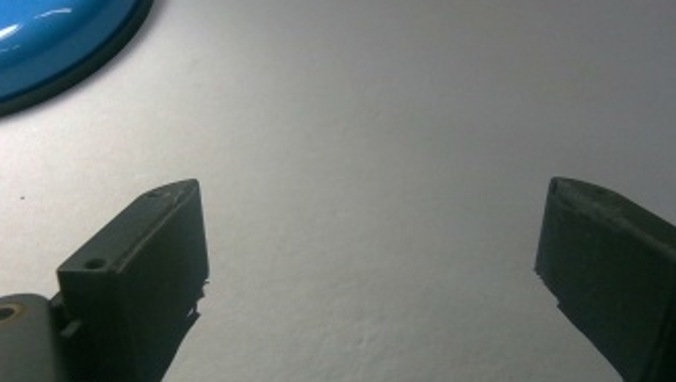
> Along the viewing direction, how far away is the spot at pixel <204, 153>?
roughly 16.5cm
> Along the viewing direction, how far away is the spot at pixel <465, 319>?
roughly 12.8cm
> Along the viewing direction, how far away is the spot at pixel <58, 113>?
roughly 17.9cm
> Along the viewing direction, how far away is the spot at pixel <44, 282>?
roughly 14.0cm
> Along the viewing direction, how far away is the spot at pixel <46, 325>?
roughly 6.1cm
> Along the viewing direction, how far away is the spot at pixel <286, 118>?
roughly 17.2cm
